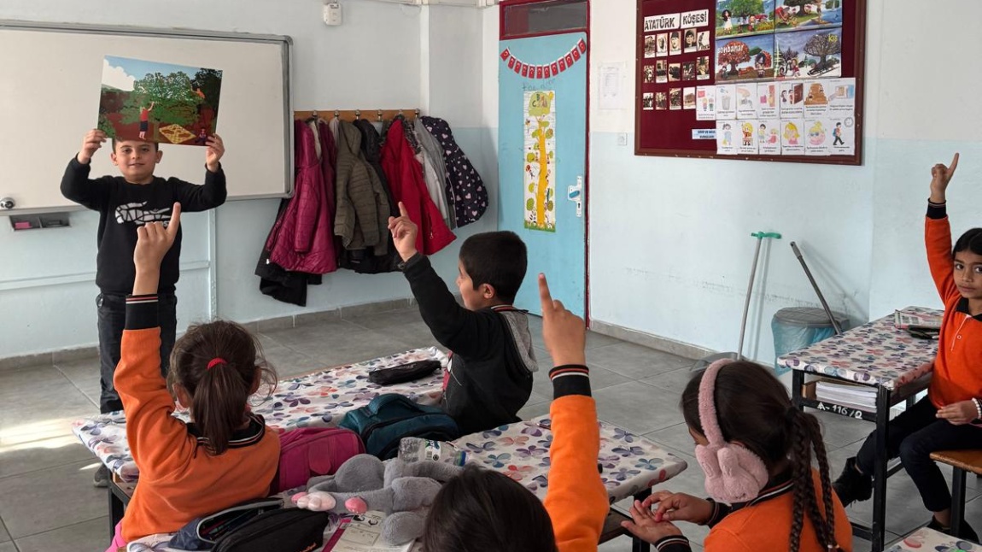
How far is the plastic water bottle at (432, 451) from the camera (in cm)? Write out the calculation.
Opposite edges: (398, 449), (467, 454)
Actual size ~ 15.1 cm
Size in pixels = sqrt((467 - 398)**2 + (454 - 449)**2) = 69 px
Focal length ~ 940 px
Distance from the camera = focal length * actual size / size in pixels = 940 * 15.1 / 69 = 205.7 cm
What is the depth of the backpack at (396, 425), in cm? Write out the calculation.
Opposite edges: (339, 423), (458, 436)
Actual size ~ 30.4 cm
Size in pixels = sqrt((458 - 339)**2 + (436 - 423)**2) = 120 px
Distance from the camera = focal length * actual size / size in pixels = 940 * 30.4 / 120 = 238.1 cm
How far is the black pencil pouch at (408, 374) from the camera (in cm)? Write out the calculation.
Opposite edges: (368, 380), (441, 365)
Actual size ~ 22.5 cm
Size in pixels = sqrt((441 - 368)**2 + (380 - 365)**2) = 75 px
Distance from the camera = focal length * actual size / size in pixels = 940 * 22.5 / 75 = 282.0 cm
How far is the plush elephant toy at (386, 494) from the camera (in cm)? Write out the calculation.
Opposite edges: (291, 501), (461, 468)
Actual size ~ 34.7 cm
Size in pixels = sqrt((461 - 291)**2 + (501 - 468)**2) = 173 px
Distance from the camera = focal length * actual size / size in pixels = 940 * 34.7 / 173 = 188.5 cm
